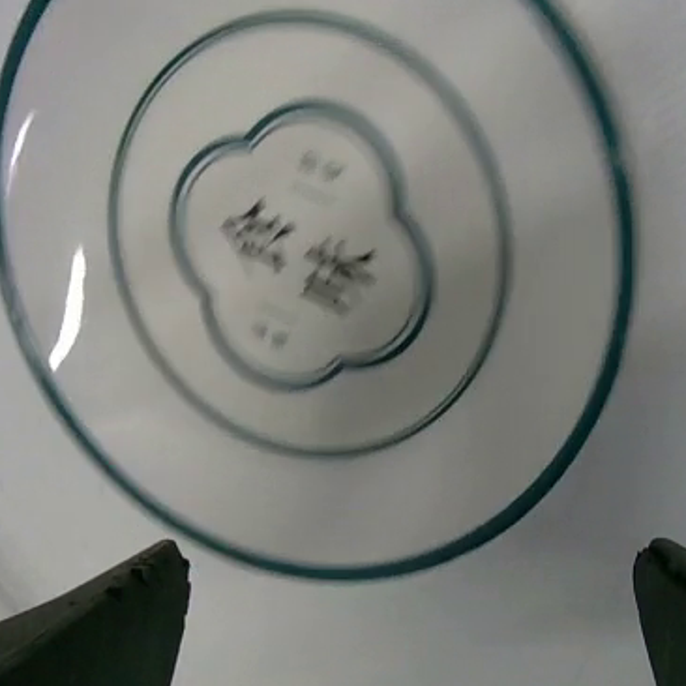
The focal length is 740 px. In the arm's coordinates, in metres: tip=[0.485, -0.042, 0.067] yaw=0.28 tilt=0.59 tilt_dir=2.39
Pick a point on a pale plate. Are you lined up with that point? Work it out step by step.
Pale plate: at (319, 302)
Going straight down, the gripper lands at: (495, 435)
Gap right in the image ≈ -0.052 m
Gap up in the image ≈ 0.037 m
Image right, in the arm's axes = (cos(yaw), sin(yaw)) = (cos(0.28), sin(0.28)) = (0.961, 0.276)
Image up, in the arm's axes = (-sin(yaw), cos(yaw)) = (-0.276, 0.961)
Move = gap right × image right + gap up × image up = -0.052 × (0.961, 0.276) + 0.037 × (-0.276, 0.961) = (-0.060, 0.021) m
New position = tip + move = (0.485, -0.042) + (-0.060, 0.021) = (0.425, -0.021) m
Length of the move = √((-0.060)² + 0.021²) = 0.064 m
Lined up (within 0.02 m)? 0.064 ≥ 0.02, so no
